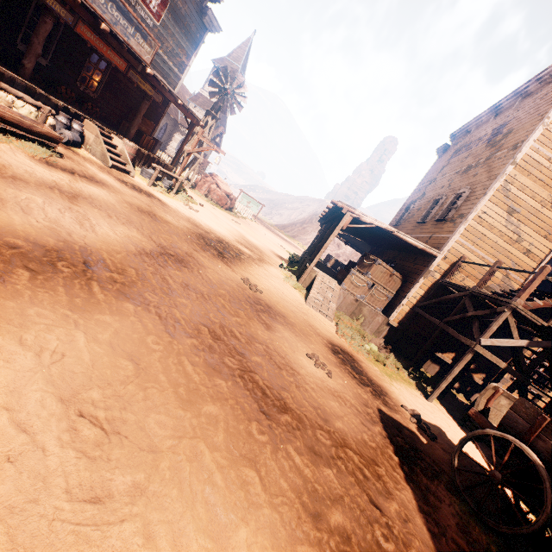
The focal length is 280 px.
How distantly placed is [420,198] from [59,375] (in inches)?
760

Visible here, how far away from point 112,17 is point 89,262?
982 cm

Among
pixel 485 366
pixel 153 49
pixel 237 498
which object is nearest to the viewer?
pixel 237 498

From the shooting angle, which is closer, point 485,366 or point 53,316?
point 53,316

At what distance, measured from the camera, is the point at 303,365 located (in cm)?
468

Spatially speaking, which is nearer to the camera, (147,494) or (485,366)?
(147,494)

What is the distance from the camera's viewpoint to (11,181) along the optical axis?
4.27 metres

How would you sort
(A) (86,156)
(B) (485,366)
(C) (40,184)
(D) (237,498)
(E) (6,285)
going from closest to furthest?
1. (D) (237,498)
2. (E) (6,285)
3. (C) (40,184)
4. (A) (86,156)
5. (B) (485,366)

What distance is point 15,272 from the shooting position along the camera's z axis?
2617 millimetres

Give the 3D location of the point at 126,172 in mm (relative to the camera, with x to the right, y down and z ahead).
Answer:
(-5858, -4069, 10805)

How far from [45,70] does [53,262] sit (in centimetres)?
1110

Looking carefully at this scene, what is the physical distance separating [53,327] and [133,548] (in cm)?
175

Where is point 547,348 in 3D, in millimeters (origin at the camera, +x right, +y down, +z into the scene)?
(6968, 1872, 7090)

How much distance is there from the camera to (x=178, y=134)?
36000 millimetres

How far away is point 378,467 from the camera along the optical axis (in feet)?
10.9

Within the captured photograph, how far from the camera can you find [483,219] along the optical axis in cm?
1033

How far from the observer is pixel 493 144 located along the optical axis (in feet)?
40.4

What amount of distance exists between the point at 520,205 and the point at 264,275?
9748 mm

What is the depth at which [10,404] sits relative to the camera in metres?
1.65

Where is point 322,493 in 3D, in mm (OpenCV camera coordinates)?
(414, 1953, 2475)

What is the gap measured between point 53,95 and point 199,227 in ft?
21.1

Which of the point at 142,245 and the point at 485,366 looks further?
the point at 485,366

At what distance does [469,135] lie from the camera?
16.0 metres
